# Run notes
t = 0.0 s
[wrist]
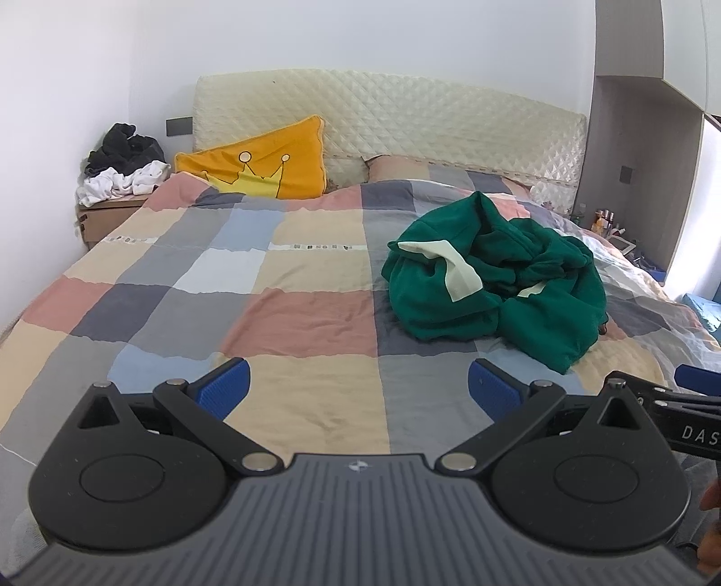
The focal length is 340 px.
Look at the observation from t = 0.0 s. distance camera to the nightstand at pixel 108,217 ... 109 cm
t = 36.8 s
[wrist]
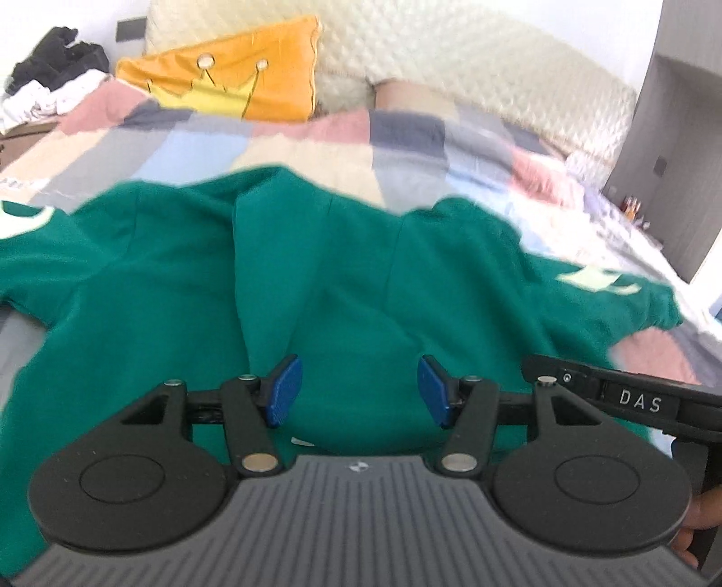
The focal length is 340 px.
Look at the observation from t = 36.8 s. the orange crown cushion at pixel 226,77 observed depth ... 68 cm
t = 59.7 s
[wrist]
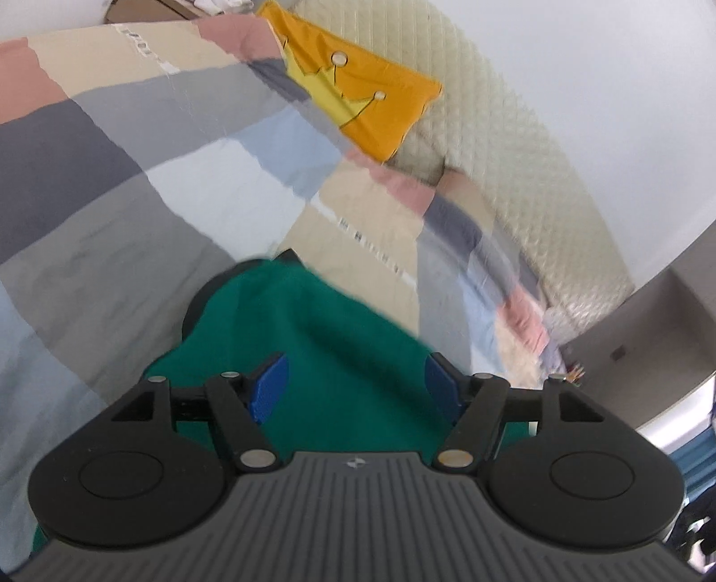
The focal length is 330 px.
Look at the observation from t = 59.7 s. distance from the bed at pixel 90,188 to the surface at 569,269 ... 143 cm
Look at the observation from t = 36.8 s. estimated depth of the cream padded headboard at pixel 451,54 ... 82 cm
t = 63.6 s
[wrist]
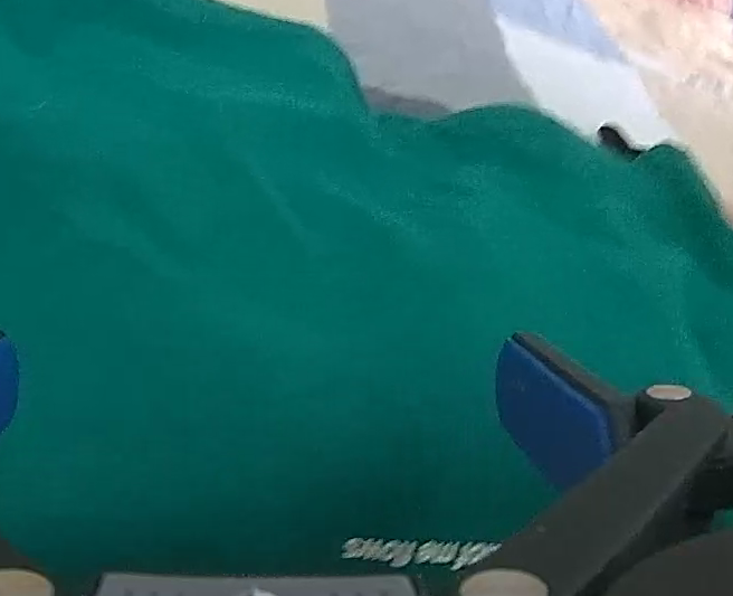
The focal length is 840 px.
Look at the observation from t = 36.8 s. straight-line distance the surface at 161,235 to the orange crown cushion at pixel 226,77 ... 63 cm
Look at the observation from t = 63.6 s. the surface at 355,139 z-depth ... 34 cm
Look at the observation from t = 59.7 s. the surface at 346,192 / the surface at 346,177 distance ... 5 cm
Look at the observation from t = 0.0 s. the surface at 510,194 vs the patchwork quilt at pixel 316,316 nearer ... The patchwork quilt at pixel 316,316
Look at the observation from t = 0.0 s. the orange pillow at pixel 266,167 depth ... 116 cm
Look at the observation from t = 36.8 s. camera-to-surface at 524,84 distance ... 86 cm
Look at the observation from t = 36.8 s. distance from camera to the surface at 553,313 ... 32 cm
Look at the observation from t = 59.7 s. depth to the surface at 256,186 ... 41 cm
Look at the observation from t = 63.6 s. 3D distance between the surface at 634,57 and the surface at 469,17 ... 22 cm
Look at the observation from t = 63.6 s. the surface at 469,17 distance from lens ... 66 cm
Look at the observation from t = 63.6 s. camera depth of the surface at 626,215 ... 40 cm
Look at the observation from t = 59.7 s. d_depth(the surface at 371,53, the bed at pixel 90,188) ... 62 cm
